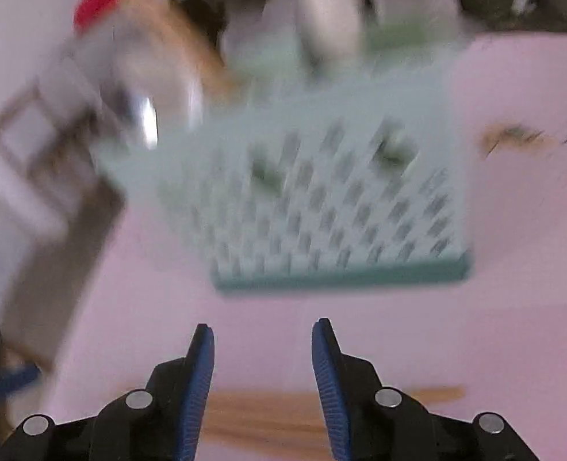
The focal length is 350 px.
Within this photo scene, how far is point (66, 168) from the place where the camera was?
1294mm

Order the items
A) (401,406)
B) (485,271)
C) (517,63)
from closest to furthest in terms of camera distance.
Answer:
(401,406) < (485,271) < (517,63)

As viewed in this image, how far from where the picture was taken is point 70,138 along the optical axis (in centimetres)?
129.5

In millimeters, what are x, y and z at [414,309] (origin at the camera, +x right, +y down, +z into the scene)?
(77, 45, 194)

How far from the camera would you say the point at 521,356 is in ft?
0.48

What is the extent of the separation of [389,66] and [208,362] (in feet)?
0.38

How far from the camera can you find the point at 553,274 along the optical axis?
164 millimetres

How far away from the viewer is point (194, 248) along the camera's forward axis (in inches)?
9.36

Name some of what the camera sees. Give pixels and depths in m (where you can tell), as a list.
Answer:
- white spoon (330, 13)
- chopsticks (264, 419): 0.185 m

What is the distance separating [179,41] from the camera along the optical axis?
0.599 feet

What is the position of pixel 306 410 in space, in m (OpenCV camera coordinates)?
(0.014, 0.100, 0.179)

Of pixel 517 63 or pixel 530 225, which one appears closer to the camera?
pixel 530 225

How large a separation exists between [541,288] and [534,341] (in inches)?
1.32

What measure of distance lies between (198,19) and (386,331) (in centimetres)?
198.5

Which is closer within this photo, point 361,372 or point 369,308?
point 361,372

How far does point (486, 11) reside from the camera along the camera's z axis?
4.131 feet

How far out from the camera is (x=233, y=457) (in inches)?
6.90

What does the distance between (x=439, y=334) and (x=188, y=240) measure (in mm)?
168
